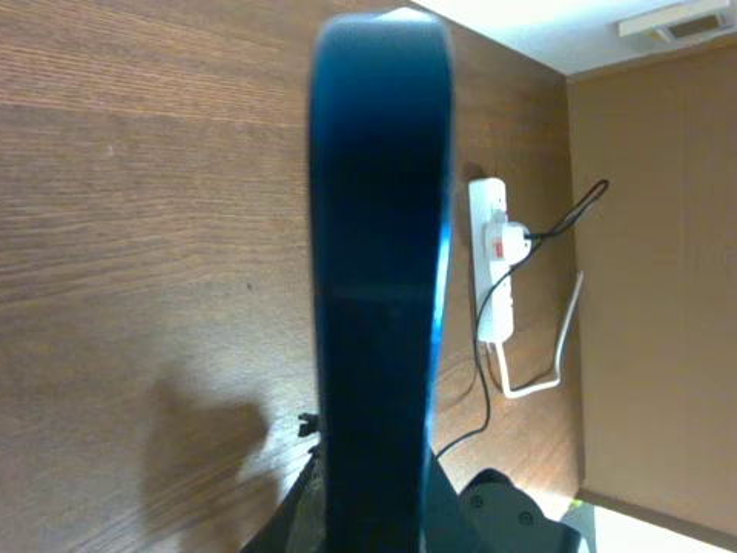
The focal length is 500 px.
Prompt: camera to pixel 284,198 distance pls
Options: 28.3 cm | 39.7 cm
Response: 39.7 cm

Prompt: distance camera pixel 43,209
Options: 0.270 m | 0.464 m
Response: 0.270 m

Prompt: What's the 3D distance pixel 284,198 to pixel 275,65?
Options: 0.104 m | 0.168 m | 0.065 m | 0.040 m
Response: 0.104 m

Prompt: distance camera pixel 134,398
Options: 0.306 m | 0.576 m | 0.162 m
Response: 0.306 m

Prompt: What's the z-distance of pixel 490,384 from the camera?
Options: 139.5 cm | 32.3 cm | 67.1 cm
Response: 67.1 cm

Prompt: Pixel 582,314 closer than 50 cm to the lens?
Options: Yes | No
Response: No

